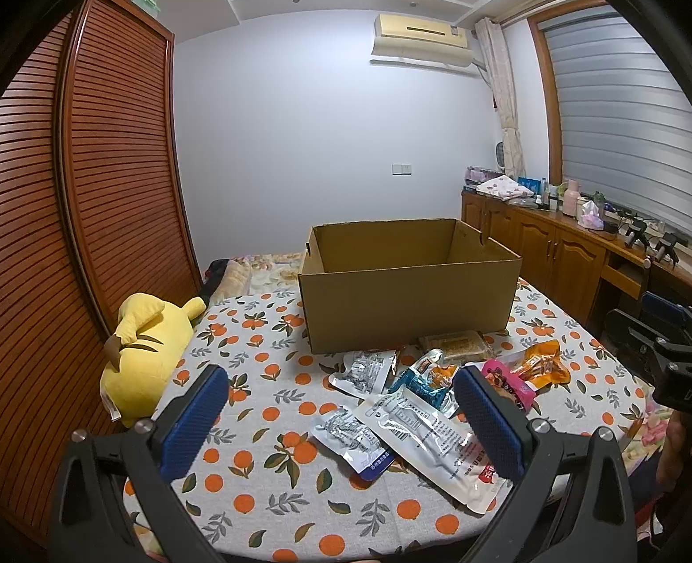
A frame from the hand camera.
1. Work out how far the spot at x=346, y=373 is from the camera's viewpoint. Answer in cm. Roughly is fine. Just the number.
31
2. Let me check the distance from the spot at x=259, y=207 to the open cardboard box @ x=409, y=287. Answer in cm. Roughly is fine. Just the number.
201
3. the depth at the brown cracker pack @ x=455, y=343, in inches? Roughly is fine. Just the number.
13
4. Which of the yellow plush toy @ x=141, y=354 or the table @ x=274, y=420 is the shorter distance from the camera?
table
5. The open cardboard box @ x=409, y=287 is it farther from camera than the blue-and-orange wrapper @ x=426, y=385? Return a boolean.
true
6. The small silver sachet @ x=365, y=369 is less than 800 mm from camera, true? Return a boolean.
true
